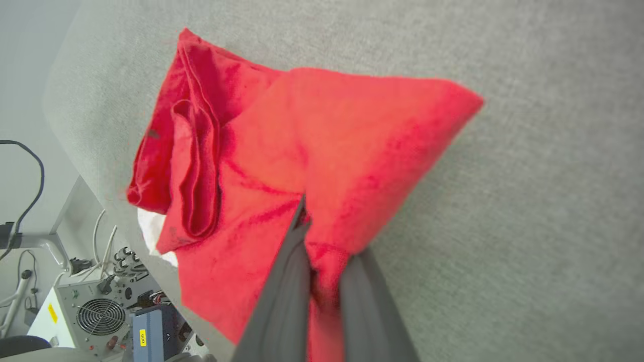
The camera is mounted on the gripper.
If you measured from the camera, would the fan at (101, 316) or the spot at (188, 151) be closer? Reply in plain English.
Answer: The spot at (188, 151) is the nearer one.
Estimate the distance between the camera and the spot at (115, 303). Reply in plain English.
Answer: About 0.692 m.
For the log: distance between the spot at (56, 298) and the fan at (101, 316)? Reply in plain English.
Answer: I get 0.124 m.
Please estimate how far the spot at (188, 151) lies from the spot at (101, 112). Reply in plain English.
Answer: Somewhere around 0.241 m.
Which object, the spot at (101, 112) or the spot at (56, 298), has more distance to the camera? Reply in plain English.
Answer: That would be the spot at (56, 298).
